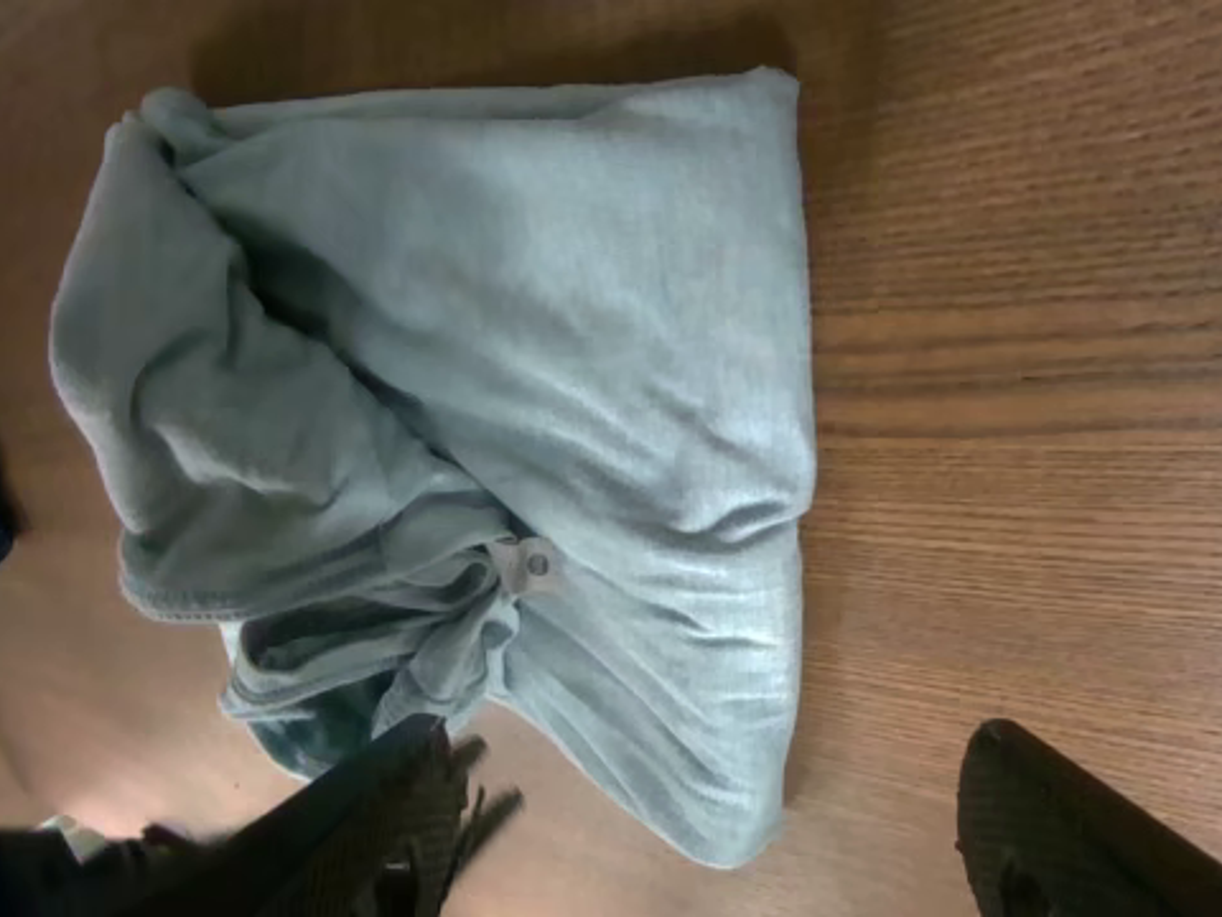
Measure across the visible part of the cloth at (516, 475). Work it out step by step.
True size ≈ 18.1 cm
Opposite edges: (107, 489), (814, 465)
Apparent size = √((814 - 107)² + (489 - 465)²) = 707 px
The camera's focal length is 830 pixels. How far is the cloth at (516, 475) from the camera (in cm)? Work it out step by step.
Distance from the camera = focal length × true size / apparent size = 830 × 18.1 / 707 = 21.2 cm
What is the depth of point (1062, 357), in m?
0.163
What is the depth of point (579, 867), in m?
0.332
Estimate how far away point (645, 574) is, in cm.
21.3
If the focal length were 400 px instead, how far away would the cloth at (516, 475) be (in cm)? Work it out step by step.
Distance from the camera = focal length × true size / apparent size = 400 × 18.1 / 707 = 10.2 cm
